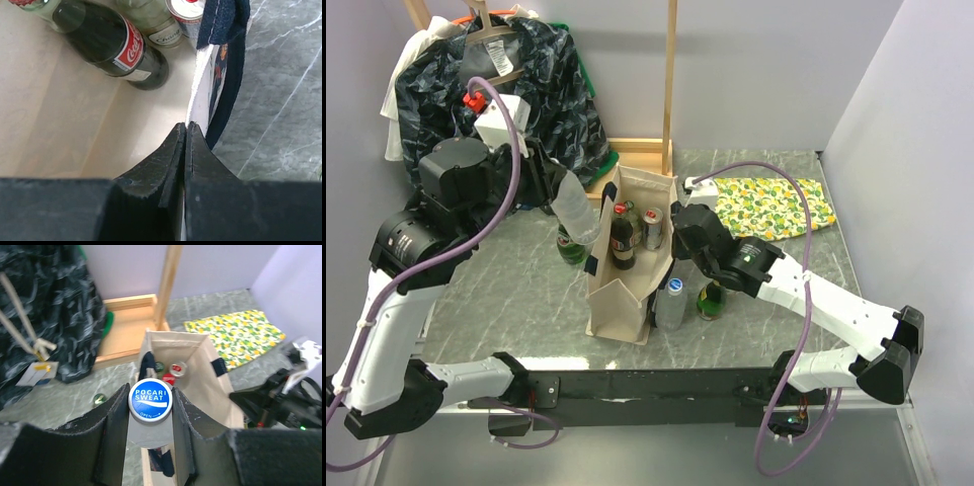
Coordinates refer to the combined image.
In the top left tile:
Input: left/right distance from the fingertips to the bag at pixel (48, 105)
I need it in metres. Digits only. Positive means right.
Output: -0.137
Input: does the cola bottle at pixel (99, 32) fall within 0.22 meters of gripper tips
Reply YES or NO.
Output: YES
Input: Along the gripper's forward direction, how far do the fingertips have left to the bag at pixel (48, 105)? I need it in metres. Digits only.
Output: 0.083
